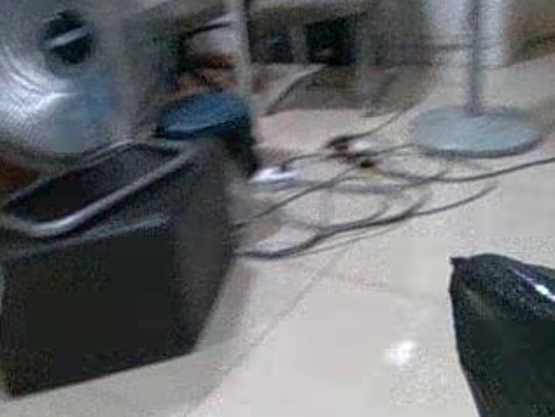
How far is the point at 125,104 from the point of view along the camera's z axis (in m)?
1.218

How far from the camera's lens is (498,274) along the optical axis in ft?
0.317

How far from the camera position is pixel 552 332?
0.081 m

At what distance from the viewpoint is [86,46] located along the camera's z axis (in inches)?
44.25

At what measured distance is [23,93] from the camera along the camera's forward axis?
3.601ft

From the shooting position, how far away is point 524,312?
0.285 feet

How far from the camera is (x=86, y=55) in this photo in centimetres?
112.6
